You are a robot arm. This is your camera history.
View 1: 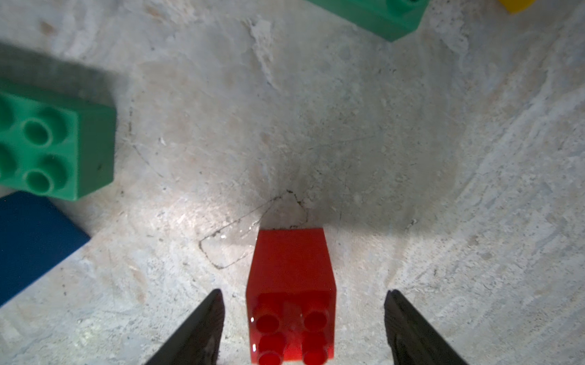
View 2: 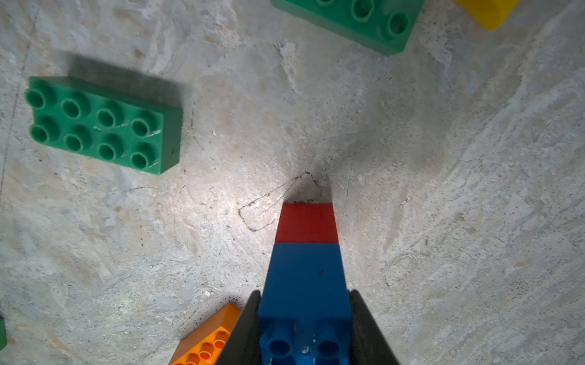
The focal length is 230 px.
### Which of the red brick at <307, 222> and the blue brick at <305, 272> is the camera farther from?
red brick

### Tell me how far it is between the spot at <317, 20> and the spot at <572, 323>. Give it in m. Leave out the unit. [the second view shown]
0.27

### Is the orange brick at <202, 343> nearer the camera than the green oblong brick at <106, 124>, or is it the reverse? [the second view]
green oblong brick

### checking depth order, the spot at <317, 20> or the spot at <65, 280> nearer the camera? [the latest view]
spot at <317, 20>

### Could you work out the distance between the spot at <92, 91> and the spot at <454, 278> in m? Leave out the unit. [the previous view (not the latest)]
0.20

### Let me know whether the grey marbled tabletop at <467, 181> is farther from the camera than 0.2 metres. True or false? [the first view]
False.

